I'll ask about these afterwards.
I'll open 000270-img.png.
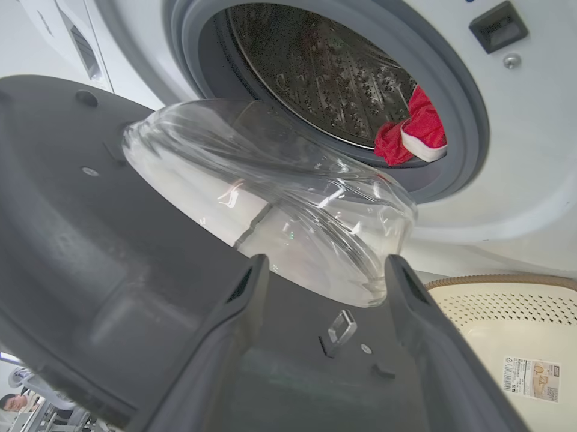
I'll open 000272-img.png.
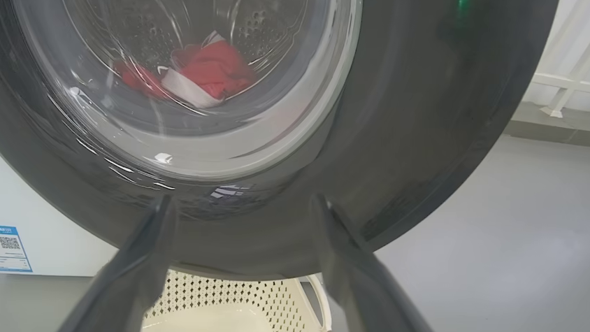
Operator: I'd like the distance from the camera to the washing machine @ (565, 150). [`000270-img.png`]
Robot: 0.190 m
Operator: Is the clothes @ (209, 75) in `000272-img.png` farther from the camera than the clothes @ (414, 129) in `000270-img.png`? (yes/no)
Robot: Yes
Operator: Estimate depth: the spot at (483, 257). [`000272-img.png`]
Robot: 0.876 m
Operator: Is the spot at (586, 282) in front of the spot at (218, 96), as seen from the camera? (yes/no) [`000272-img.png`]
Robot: No
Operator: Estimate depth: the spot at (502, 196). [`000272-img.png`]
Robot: 1.144 m
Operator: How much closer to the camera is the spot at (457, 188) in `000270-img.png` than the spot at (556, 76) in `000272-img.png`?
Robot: 1.354 m
